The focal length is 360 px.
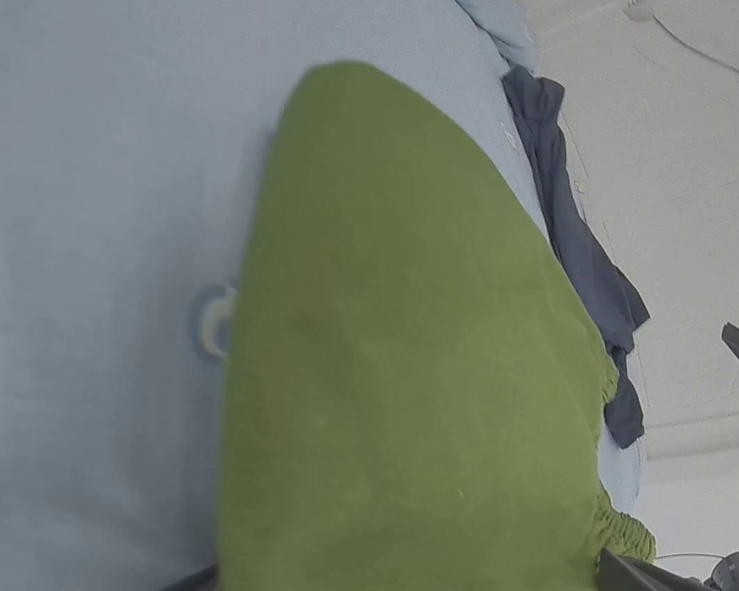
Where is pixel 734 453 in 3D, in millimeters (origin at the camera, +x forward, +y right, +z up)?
(478, 779, -298)

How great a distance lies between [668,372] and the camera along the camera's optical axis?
635 millimetres

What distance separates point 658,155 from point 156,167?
3.501 ft

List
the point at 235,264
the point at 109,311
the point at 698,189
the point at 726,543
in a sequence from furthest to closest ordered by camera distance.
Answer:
1. the point at 698,189
2. the point at 726,543
3. the point at 235,264
4. the point at 109,311

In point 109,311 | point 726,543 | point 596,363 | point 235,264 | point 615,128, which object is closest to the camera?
point 109,311

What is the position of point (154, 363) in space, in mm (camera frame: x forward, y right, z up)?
(76, -49, -13)

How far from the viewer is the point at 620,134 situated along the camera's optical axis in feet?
2.712

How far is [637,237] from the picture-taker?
75.0cm

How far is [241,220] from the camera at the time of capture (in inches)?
4.24

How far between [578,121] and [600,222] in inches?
13.15

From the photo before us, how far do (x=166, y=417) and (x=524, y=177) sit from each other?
448mm

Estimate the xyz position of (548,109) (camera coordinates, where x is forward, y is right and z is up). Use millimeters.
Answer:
(482, 248, 288)

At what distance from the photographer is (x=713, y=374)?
560 millimetres

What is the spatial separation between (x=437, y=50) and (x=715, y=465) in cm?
91.7

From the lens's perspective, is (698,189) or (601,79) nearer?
(698,189)

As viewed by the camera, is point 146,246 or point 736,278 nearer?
point 146,246

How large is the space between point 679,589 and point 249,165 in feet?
0.523

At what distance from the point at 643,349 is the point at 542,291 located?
2.524 feet

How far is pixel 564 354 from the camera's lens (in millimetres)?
164

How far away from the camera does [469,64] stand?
414mm

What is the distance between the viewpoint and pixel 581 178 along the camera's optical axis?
0.882 m

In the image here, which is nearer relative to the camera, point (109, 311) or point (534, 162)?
point (109, 311)

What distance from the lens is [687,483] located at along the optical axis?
530 millimetres
